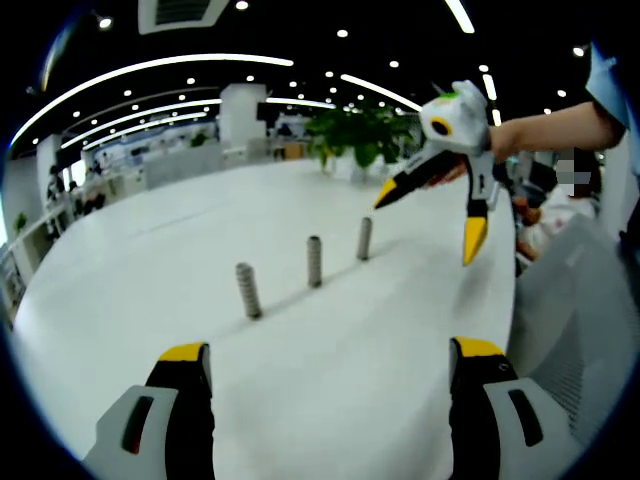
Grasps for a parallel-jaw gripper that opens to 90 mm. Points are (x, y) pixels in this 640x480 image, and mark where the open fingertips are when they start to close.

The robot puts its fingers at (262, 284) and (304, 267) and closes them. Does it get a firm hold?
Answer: No

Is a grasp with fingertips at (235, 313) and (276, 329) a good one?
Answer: No

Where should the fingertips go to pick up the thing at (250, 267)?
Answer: [[224, 303], [272, 285]]

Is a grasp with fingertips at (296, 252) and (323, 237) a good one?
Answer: No

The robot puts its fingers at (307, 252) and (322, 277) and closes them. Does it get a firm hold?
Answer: Yes

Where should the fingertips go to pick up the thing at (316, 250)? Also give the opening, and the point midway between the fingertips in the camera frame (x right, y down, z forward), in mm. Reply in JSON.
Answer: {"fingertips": [[287, 261], [341, 264]], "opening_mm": 58, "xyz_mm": [-13, 19, 224]}

